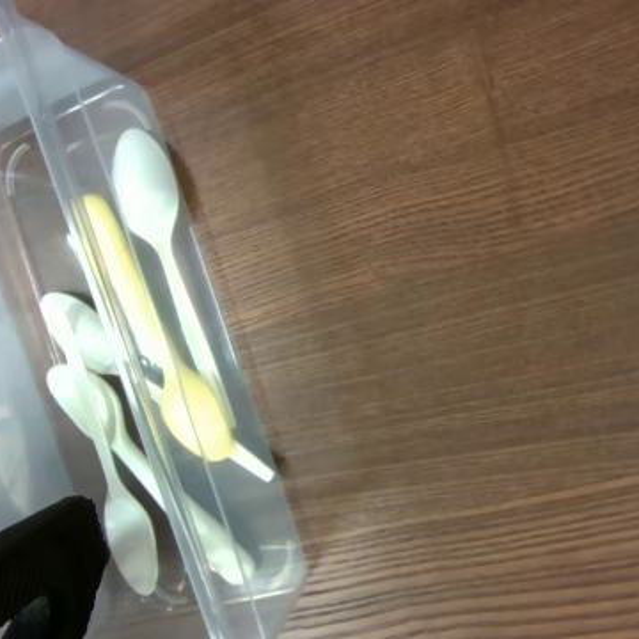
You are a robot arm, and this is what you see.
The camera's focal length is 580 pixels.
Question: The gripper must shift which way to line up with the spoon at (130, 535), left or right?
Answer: Left

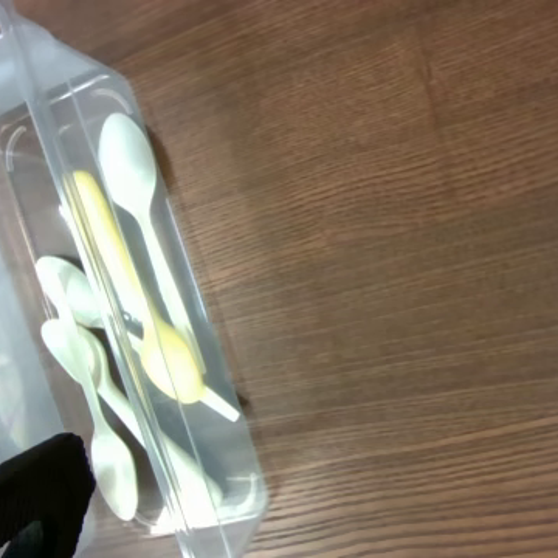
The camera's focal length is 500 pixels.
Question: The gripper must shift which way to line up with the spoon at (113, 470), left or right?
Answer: Left

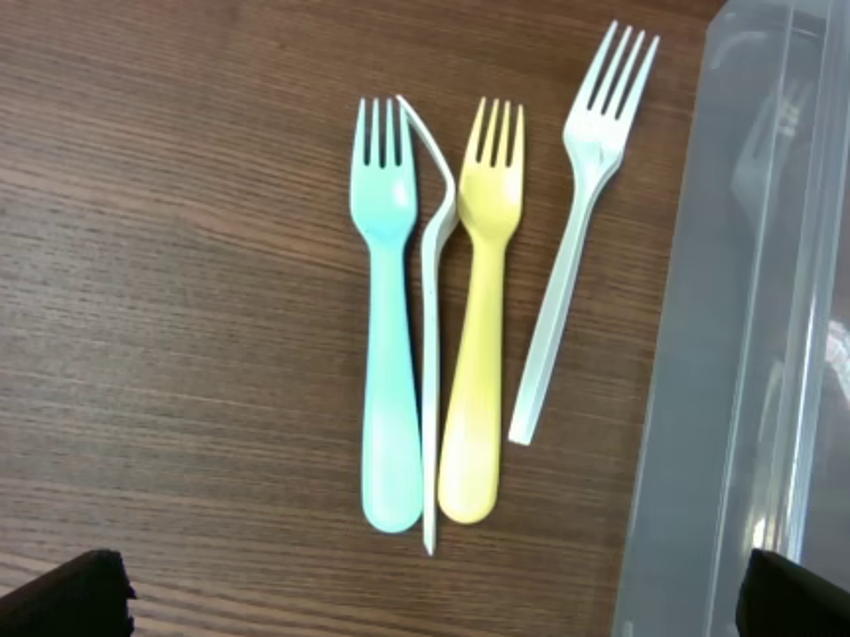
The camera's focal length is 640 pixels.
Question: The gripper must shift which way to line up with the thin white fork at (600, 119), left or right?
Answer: Right

